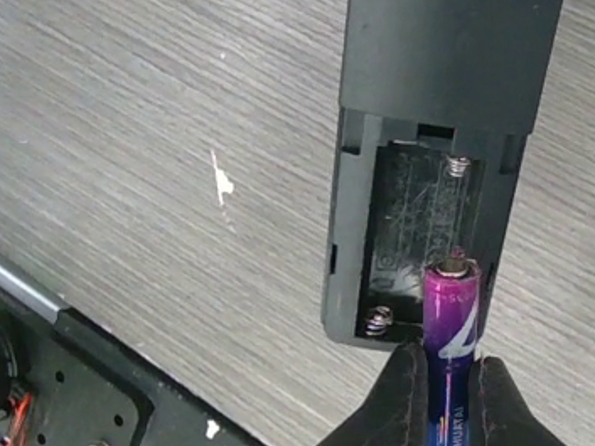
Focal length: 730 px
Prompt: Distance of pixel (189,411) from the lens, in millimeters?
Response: 359

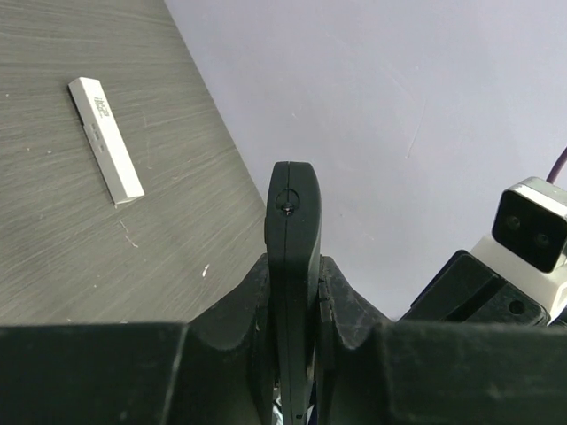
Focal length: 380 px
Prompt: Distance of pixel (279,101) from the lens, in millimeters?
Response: 771

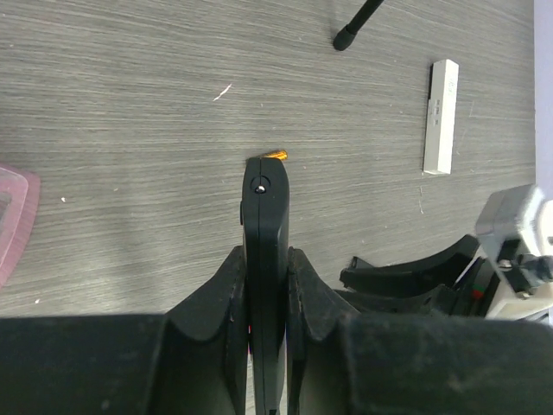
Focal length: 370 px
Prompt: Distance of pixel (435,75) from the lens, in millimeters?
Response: 511

